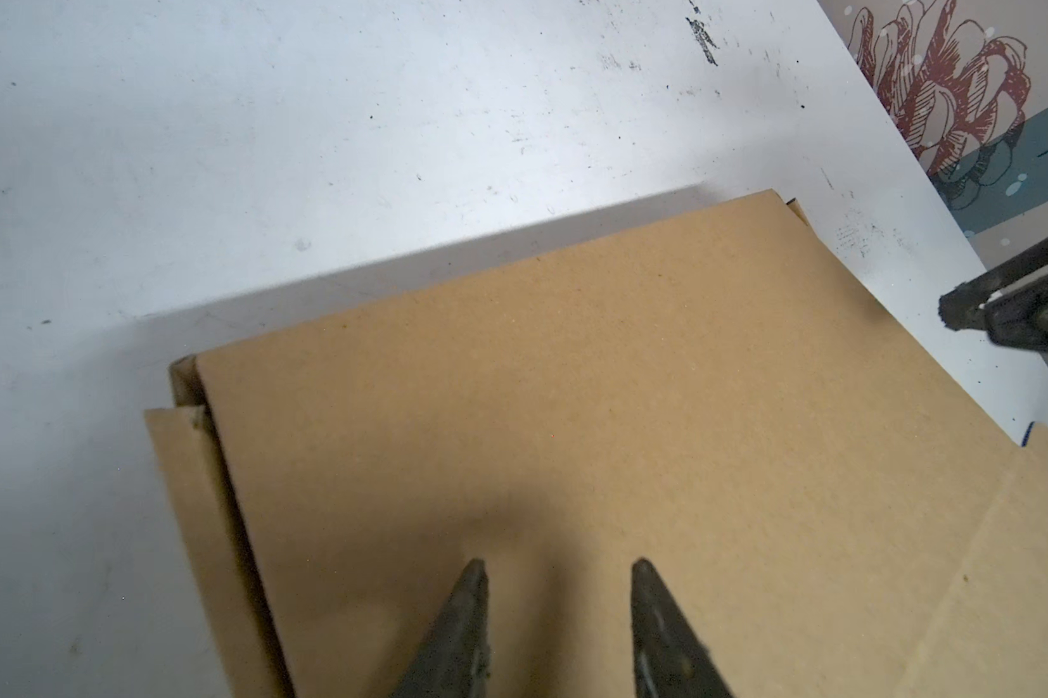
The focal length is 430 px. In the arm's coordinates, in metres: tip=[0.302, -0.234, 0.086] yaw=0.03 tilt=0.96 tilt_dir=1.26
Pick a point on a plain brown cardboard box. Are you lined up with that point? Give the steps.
Plain brown cardboard box: at (663, 393)
Where the gripper would land, going straight down: (521, 576)
Gap right in the image ≈ 0.049 m
Gap up in the image ≈ 0.051 m
Image right, in the arm's axes = (cos(yaw), sin(yaw)) = (cos(0.03), sin(0.03)) = (1.000, 0.030)
Image up, in the arm's axes = (-sin(yaw), cos(yaw)) = (-0.030, 1.000)
Move = gap right × image right + gap up × image up = 0.049 × (1.000, 0.030) + 0.051 × (-0.030, 1.000) = (0.047, 0.052) m
Goal = tip + move = (0.302, -0.234) + (0.047, 0.052) = (0.349, -0.182) m
Length of the move = √(0.047² + 0.052²) = 0.070 m
Lined up (within 0.02 m)? 0.070 ≥ 0.02, so no
